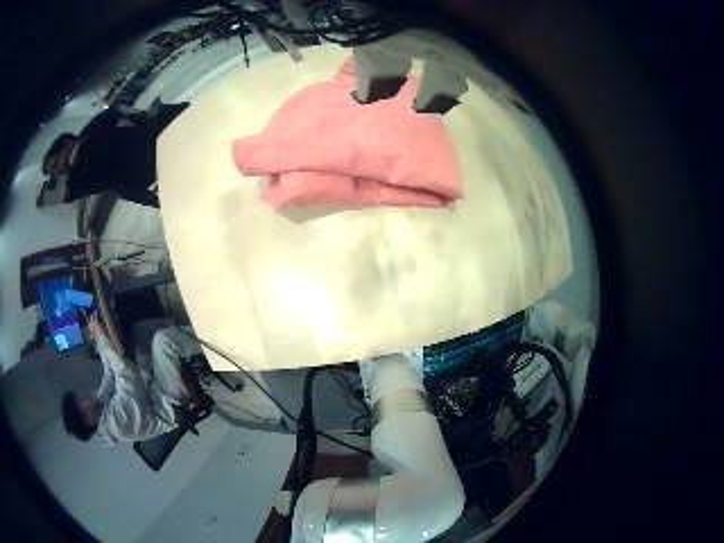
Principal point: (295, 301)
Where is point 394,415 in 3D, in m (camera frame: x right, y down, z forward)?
(0.124, 0.143, 0.167)

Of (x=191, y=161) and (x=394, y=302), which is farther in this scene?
(x=191, y=161)

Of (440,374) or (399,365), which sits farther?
(440,374)

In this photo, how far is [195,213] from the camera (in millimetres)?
311

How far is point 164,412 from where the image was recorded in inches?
29.20

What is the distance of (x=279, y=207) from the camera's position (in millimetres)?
206

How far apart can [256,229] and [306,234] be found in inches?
3.57

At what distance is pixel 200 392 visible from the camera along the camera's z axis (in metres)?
1.03

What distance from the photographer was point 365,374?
318 millimetres

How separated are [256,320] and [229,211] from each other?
0.22 m

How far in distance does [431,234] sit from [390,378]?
0.23m

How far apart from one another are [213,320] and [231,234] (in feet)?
0.65

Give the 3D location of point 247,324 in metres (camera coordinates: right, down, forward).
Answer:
(-0.099, 0.049, 0.338)

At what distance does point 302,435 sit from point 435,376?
320 millimetres

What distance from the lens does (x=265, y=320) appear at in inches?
12.67

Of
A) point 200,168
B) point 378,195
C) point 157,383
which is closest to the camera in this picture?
point 378,195

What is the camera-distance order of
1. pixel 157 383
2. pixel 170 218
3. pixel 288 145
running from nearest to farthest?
pixel 288 145, pixel 170 218, pixel 157 383

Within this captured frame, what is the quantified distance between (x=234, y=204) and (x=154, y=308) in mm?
1908

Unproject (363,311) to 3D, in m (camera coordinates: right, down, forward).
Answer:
(0.109, 0.016, 0.264)

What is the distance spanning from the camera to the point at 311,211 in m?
0.25

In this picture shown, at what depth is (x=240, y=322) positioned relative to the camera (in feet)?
1.12

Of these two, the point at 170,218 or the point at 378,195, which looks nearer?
the point at 378,195

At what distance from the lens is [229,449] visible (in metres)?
1.27
